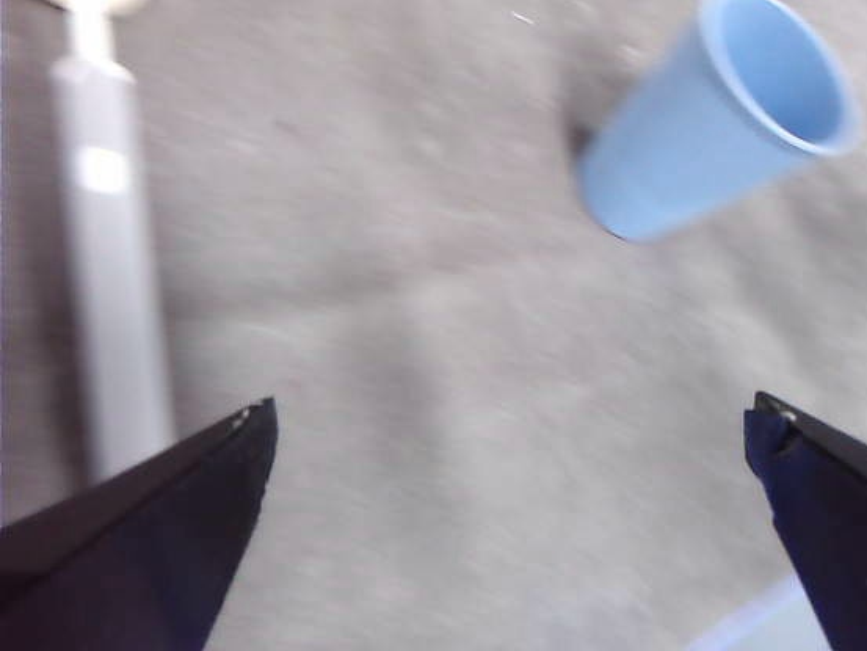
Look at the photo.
Looking at this image, is the grey handle placed to the right or the left of the cup? left
The cup won't move. To reach it, does the grey handle go up or down in the image? up
